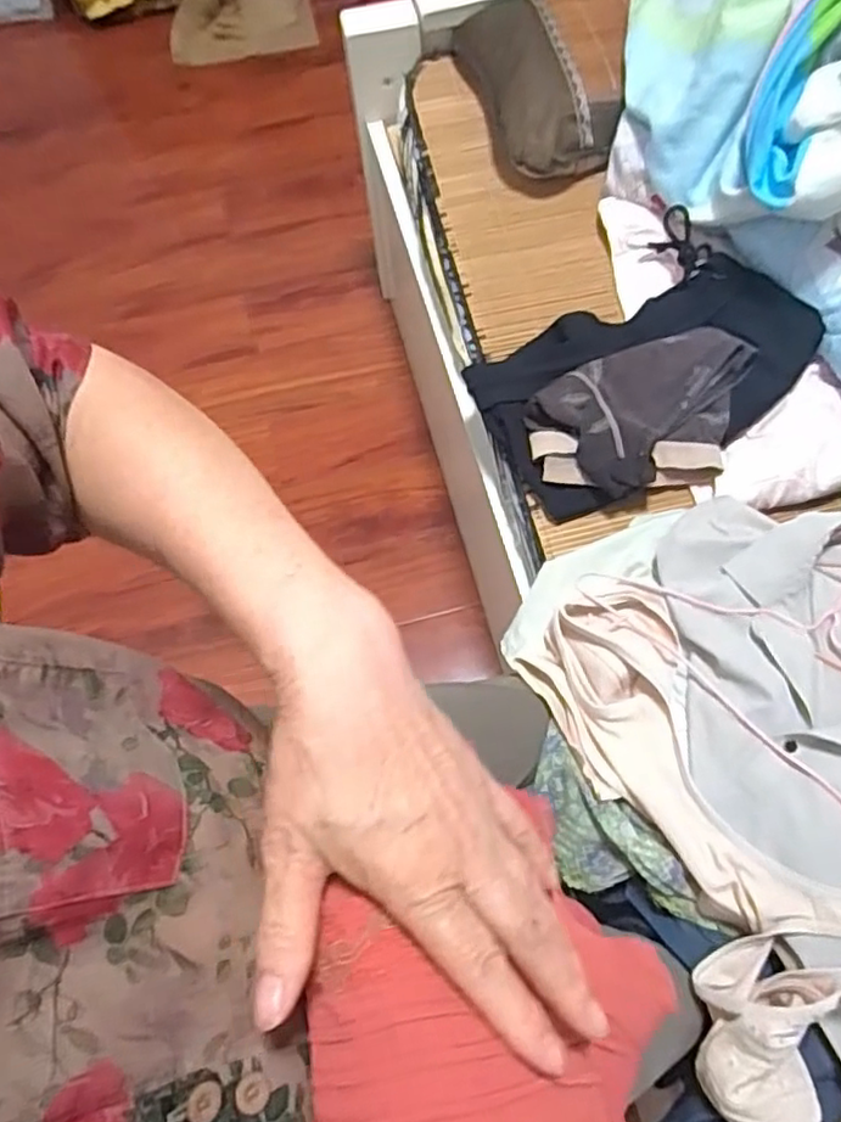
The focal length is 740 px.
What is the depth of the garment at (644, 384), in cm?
79.7
